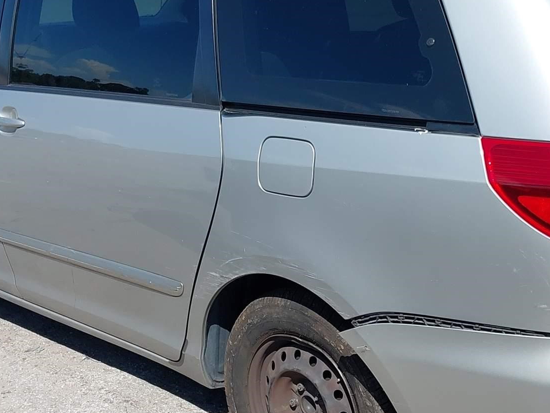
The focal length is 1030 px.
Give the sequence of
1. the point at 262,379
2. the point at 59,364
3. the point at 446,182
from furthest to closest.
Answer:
1. the point at 59,364
2. the point at 262,379
3. the point at 446,182

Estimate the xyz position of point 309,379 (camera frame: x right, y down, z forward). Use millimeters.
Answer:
(110, 544, 3244)

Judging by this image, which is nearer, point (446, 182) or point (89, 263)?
point (446, 182)

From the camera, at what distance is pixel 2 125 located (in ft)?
13.6

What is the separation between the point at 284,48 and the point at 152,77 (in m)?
0.61

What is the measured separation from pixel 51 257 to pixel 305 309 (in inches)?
55.3

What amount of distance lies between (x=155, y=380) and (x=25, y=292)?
667mm

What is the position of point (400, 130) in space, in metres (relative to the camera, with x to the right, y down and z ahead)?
(0.34, -0.21, 2.79)

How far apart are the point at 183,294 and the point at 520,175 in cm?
141

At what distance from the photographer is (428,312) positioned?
2754 millimetres

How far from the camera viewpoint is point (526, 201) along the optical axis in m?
2.54

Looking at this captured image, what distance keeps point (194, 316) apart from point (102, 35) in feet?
3.61

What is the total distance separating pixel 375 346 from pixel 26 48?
2.04m

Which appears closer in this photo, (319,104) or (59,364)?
(319,104)

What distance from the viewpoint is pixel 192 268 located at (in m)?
3.46

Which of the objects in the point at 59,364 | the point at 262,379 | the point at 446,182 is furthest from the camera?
the point at 59,364

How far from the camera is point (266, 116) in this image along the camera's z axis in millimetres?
3145

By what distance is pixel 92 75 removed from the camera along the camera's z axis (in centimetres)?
381

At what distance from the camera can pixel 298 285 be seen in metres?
3.13

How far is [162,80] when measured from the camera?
3.53 meters

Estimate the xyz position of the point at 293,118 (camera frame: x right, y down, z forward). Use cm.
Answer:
(6, -26, 306)

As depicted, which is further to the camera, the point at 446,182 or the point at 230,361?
the point at 230,361

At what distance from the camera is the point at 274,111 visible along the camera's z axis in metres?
3.13
